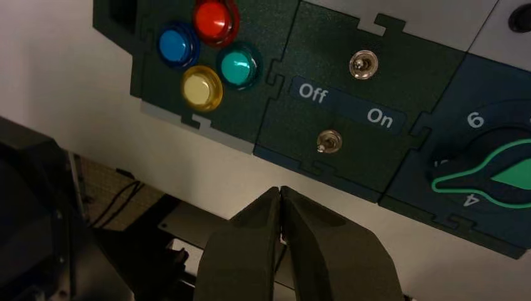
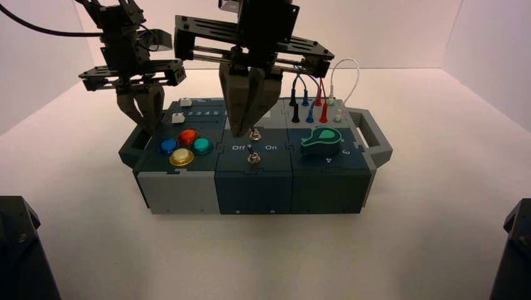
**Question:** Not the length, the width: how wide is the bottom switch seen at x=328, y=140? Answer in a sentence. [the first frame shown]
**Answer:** My estimate is 1.7 centimeters.

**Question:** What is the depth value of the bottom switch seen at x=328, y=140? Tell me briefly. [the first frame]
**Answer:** About 18.3 centimeters from the camera.

